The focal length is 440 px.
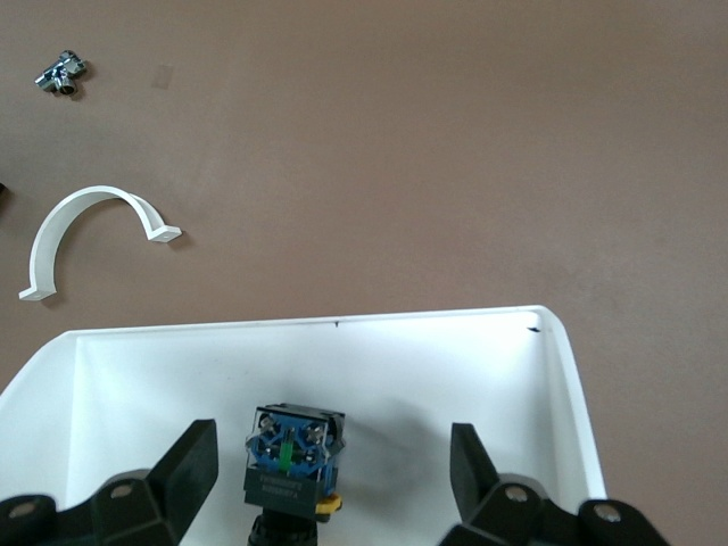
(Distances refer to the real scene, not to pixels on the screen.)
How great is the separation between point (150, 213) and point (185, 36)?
21.6cm

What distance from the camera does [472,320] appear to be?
199 mm

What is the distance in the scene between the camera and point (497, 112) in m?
0.42

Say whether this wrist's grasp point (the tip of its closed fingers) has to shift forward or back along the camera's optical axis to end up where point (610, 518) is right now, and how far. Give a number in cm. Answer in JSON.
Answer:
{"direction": "back", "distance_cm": 6.8}

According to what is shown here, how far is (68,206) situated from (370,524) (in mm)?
494

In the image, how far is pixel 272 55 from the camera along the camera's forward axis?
0.48 m

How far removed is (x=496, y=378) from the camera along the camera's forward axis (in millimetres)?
195

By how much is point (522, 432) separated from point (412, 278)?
9.44 inches

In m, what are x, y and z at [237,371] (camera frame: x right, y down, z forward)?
(-0.066, 0.049, 0.224)

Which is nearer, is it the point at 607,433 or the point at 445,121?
the point at 607,433

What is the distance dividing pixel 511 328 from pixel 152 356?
184 mm

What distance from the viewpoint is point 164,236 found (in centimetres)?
47.1

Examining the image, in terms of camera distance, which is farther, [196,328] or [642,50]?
[642,50]

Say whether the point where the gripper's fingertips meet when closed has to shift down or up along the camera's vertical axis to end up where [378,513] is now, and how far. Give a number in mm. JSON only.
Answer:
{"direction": "down", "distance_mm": 49}

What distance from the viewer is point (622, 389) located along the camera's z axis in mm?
370

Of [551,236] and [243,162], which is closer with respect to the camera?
[551,236]

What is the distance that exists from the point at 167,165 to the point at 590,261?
45.1 cm

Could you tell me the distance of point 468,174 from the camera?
1.380ft

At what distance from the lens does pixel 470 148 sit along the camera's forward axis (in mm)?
423

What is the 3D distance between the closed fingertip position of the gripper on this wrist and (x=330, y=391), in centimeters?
4.9

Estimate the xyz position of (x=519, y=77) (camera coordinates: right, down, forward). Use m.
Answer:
(0.147, -0.190, 0.421)

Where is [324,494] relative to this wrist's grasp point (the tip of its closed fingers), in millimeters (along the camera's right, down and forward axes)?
(-7, 33, 22)

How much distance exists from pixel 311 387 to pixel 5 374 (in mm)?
496

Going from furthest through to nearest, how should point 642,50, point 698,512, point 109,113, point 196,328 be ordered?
point 109,113 > point 642,50 > point 698,512 > point 196,328

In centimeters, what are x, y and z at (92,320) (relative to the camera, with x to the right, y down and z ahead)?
(-31.0, 5.1, 49.3)

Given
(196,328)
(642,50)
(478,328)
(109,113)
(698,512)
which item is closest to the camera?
(478,328)

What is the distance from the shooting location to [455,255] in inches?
16.30
